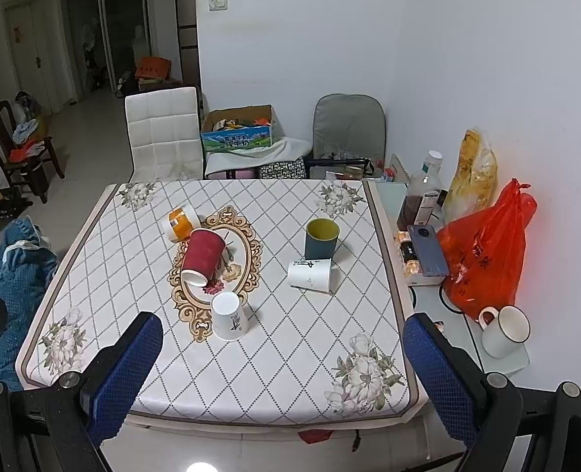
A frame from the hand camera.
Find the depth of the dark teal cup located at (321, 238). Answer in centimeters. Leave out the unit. 70
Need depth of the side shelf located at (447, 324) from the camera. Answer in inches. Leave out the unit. 25
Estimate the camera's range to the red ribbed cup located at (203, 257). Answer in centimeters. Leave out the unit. 65
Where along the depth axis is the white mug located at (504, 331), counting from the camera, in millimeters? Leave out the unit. 501
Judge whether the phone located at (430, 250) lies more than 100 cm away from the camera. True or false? false
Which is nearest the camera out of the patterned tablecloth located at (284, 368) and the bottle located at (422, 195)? patterned tablecloth
